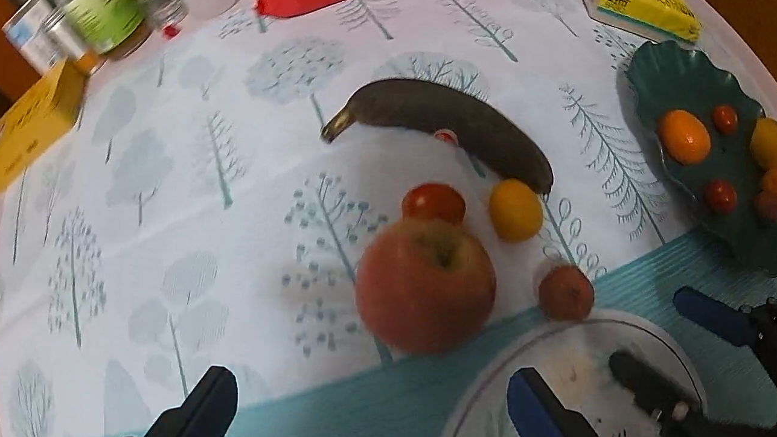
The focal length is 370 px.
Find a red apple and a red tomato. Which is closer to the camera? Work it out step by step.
Red apple: pixel (425, 275), depth: about 15.2 cm
Red tomato: pixel (431, 199), depth: about 19.5 cm
Depths: 15.2 < 19.5
Answer: red apple
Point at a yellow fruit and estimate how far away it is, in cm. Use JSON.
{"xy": [515, 213], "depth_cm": 18.8}
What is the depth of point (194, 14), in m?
0.310
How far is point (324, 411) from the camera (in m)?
0.195
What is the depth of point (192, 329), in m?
0.216
